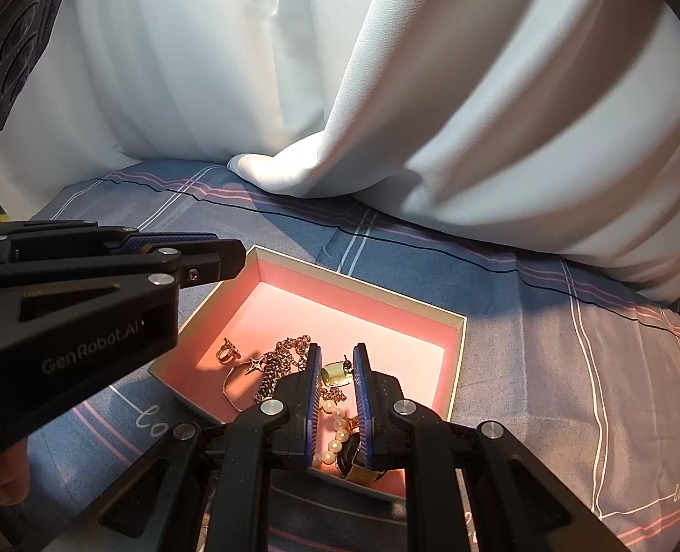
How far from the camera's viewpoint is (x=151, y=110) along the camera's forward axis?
35.3 centimetres

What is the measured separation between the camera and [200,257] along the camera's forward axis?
103 millimetres

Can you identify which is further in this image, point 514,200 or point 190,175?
point 190,175

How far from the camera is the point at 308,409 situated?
80 millimetres

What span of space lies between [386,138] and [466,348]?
202mm

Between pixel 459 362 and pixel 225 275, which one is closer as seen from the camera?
pixel 225 275

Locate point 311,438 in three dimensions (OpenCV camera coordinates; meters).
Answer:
(-0.008, 0.044, 0.070)

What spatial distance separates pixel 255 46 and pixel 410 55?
252 mm

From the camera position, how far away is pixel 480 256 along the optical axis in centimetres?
33.5

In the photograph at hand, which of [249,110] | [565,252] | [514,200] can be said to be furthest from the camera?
[249,110]

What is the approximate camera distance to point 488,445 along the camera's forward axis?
0.191 feet

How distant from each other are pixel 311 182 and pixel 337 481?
25.1cm

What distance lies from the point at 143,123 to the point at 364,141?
452 mm

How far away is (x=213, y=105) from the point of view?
0.34 metres

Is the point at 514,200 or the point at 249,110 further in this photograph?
the point at 249,110

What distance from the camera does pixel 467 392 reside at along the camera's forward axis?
215 mm

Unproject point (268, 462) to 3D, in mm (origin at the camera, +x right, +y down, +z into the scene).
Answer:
(-18, 47, 60)

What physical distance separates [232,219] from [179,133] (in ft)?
0.75

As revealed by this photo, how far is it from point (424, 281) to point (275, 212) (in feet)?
0.70

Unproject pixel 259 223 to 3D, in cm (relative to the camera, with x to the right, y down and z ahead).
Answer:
(-10.4, -6.8, 36.0)

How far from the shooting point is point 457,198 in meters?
0.26

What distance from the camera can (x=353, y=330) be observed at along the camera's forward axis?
261 mm

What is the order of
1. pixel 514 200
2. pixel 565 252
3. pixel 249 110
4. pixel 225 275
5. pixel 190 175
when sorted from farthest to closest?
pixel 190 175
pixel 249 110
pixel 565 252
pixel 514 200
pixel 225 275
